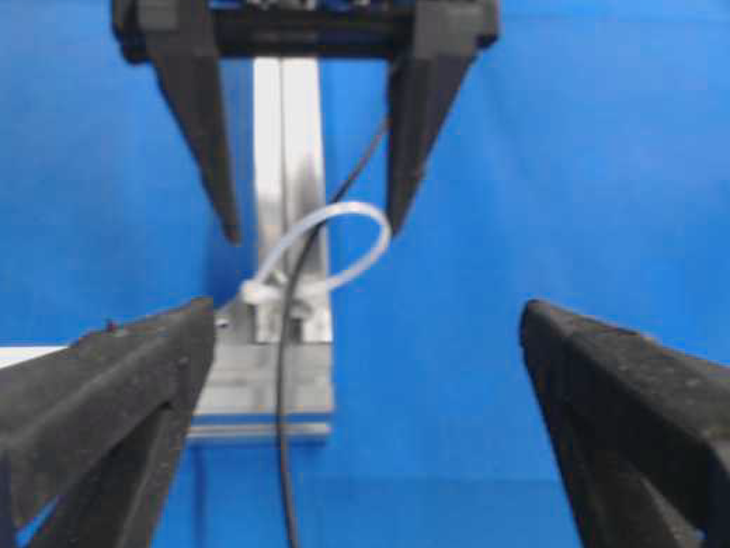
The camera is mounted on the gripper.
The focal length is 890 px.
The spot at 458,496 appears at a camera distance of 353 mm.
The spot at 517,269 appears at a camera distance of 425 mm.
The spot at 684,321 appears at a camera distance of 418 mm.
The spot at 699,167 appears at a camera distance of 479 mm.
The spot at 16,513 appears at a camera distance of 82 mm.
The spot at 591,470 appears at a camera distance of 128 mm.
